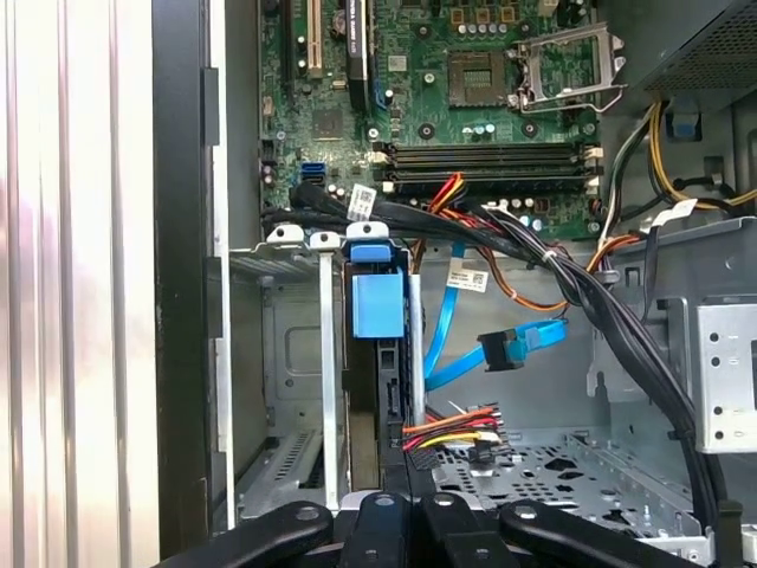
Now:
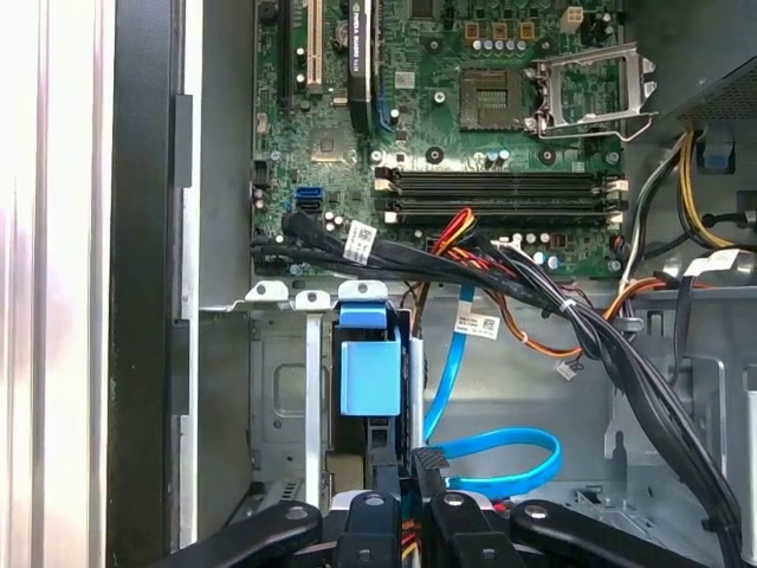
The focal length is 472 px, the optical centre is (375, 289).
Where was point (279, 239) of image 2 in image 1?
[287, 209]
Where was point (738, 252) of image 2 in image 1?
[697, 201]
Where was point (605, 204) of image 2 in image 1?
[582, 170]
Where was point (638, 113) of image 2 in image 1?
[609, 85]
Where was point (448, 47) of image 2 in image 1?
[436, 32]
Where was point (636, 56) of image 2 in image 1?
[607, 34]
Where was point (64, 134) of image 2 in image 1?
[84, 122]
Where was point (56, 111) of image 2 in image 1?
[75, 102]
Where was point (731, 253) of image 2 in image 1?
[691, 202]
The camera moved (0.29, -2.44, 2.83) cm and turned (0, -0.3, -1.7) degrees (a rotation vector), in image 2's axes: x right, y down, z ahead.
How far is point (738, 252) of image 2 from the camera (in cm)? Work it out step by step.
In image 1: (697, 201)
Lens distortion: small
With the camera's turn undone = (697, 201) rotated by (0, 0.3, 1.7) degrees = (703, 210)
Shift in y = 210 - 252 = -42 px
Pixels from centre = 210 - 289 = -79 px
Depth = (focal length · move down - pixels from centre · move ahead) / shift = (472 · (-2.44) - (-79) · 2.83) / (-42) = (-1151.68 - (-223.57)) / (-42) = -928.11 / (-42) = 22.1 cm
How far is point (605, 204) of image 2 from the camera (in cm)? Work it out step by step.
In image 1: (582, 170)
Lens distortion: small
With the camera's turn undone = (582, 170) rotated by (0, 0.3, 1.7) degrees = (588, 176)
Shift in y = 176 - 204 = -28 px
Pixels from centre = 176 - 289 = -113 px
Depth = (focal length · move down - pixels from centre · move ahead) / shift = (472 · (-2.44) - (-113) · 2.83) / (-28) = (-1151.68 - (-319.79)) / (-28) = -831.89 / (-28) = 29.7 cm
